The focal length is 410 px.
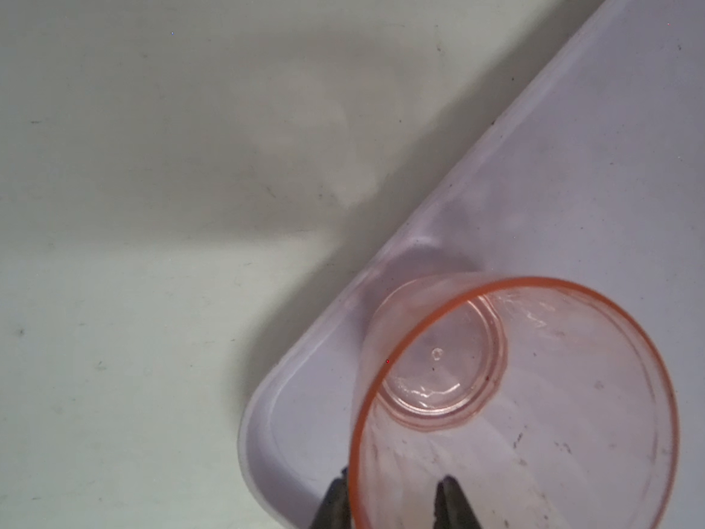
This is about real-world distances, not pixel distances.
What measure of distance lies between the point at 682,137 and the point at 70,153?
0.764 feet

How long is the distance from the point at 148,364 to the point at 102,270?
0.035 metres

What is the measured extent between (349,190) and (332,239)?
0.018 meters

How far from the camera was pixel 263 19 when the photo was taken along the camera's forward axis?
5.81 inches

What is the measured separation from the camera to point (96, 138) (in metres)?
0.149

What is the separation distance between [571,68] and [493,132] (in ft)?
0.132

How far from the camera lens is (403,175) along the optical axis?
0.154m

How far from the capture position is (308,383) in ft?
0.519

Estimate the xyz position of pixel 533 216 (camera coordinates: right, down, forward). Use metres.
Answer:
(0.073, -0.018, 0.156)

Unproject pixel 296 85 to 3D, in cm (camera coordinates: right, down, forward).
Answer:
(-1.9, -6.1, 15.0)

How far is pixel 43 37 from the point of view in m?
0.146

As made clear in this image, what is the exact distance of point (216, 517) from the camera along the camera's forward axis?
0.164 m

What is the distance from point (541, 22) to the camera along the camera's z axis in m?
0.151

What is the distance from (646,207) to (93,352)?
0.722 ft

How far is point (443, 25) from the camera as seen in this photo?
15.0cm

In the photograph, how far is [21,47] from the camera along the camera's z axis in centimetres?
14.6

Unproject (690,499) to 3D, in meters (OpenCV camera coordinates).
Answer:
(0.155, 0.100, 0.171)

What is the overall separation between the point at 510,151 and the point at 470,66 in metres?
0.034
